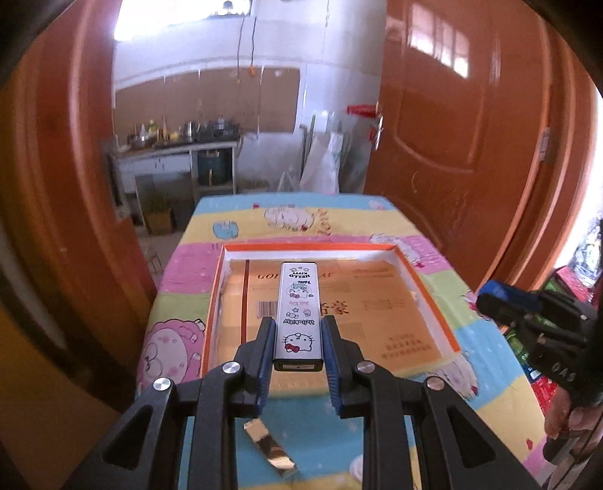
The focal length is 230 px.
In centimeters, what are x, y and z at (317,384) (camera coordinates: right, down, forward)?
(1.9, 12.8, 22.2)

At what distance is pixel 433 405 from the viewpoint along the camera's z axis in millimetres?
51

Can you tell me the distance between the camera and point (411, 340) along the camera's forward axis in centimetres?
27.0

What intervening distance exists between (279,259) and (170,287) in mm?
179

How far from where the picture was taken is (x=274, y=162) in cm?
202.1

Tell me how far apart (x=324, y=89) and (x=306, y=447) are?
7.767 feet

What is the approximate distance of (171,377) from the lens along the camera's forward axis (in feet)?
0.662

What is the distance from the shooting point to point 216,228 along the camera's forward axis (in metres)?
0.449

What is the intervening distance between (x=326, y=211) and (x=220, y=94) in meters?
1.859

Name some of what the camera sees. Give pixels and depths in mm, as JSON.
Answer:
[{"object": "orange-rimmed tray", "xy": [402, 314], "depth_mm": 304}, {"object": "shiny metallic bar", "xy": [270, 448], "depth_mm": 152}, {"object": "slim white Hello Kitty case", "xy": [299, 312], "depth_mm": 123}]

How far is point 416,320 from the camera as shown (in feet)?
0.973

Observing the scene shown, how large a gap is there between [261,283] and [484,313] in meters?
0.281

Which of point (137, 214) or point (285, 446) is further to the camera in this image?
point (137, 214)

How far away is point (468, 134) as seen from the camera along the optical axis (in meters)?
0.490

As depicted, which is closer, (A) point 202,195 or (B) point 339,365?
(B) point 339,365

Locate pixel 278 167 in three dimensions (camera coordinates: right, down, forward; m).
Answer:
(-0.197, -0.909, 2.060)

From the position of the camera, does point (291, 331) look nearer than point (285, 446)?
Yes

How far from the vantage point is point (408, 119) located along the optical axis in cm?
74.0
